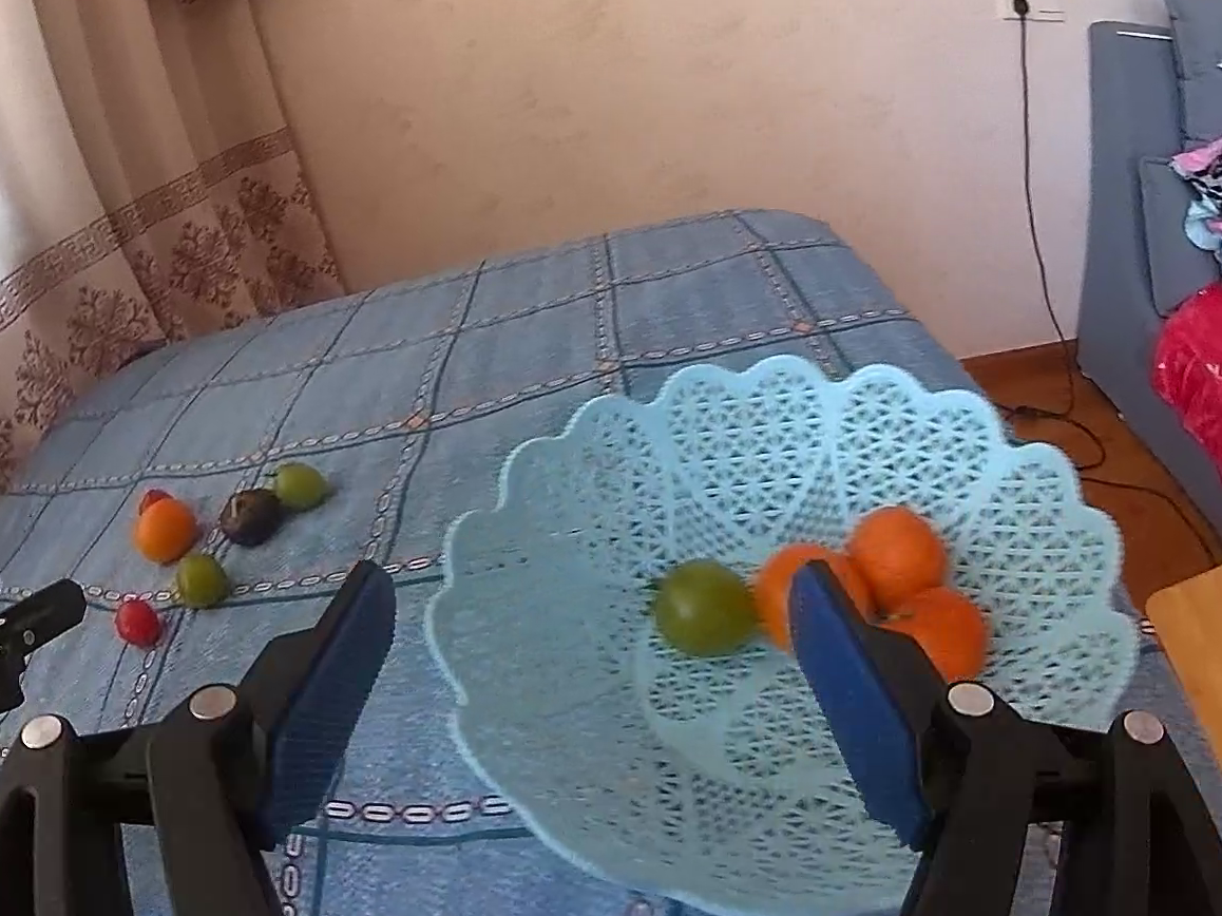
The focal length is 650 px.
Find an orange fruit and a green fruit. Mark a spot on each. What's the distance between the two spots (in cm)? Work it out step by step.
Orange fruit: at (895, 548), depth: about 19.3 cm
Green fruit: at (701, 609), depth: about 19.9 cm
Offset across the image: about 6.7 cm
Depth offset = 19.9 - 19.3 = 0.6 cm
Straight-line distance = sqrt(offset across the image^2 + depth offset^2) = sqrt(6.7^2 + 0.6^2) = 6.7 cm
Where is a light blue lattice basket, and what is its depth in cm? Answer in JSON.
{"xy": [695, 781], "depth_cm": 17.3}
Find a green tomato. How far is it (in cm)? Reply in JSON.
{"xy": [297, 485], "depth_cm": 34.8}
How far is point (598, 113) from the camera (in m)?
1.12
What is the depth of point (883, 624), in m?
0.18
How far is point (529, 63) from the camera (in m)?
1.07
